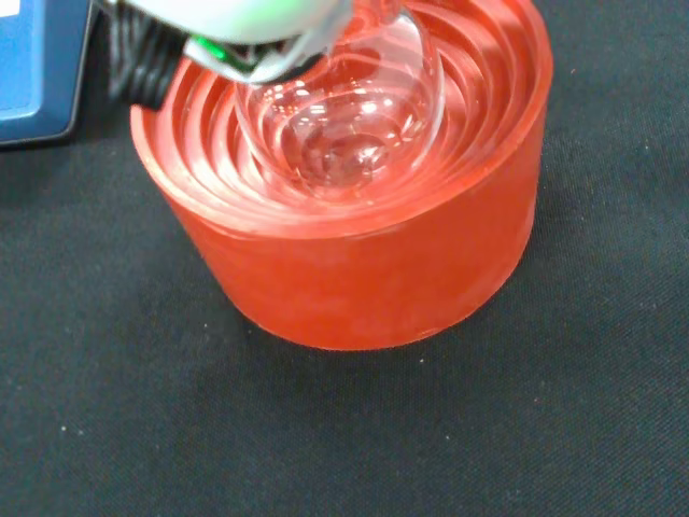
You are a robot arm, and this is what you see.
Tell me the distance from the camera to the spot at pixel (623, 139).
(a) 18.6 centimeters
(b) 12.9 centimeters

(a) 18.6 centimeters

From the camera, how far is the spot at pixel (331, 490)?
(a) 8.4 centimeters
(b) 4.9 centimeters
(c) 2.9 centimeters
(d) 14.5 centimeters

(d) 14.5 centimeters

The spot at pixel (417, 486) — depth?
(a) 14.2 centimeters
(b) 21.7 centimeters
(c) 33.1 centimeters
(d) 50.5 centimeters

(a) 14.2 centimeters

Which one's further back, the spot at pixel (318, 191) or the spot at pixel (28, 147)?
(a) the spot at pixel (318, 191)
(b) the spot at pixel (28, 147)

(b) the spot at pixel (28, 147)

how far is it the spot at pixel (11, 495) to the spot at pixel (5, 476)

0.5 centimeters

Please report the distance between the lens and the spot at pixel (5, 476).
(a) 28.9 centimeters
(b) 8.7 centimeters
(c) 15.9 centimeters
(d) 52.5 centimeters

(c) 15.9 centimeters

